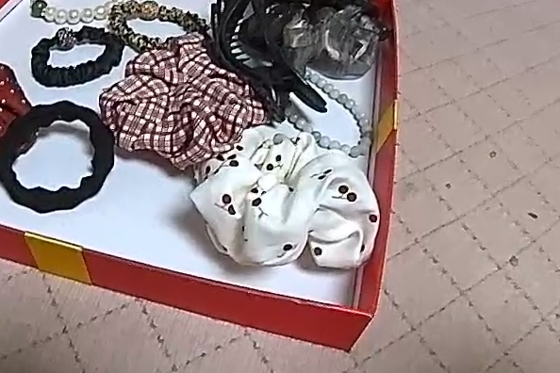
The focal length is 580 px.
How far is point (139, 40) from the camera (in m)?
0.335
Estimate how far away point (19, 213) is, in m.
0.257
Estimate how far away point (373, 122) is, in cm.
31.2
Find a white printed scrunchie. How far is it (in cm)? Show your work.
Location: (269, 199)
Edge pixels: (192, 192), (375, 199)
Apparent span = √((375 − 192)² + (199 − 192)²) = 183 px
True span ≈ 7.1 cm
Depth = focal length × true span / apparent span = 580 × 7.1 / 183 = 22.5 cm
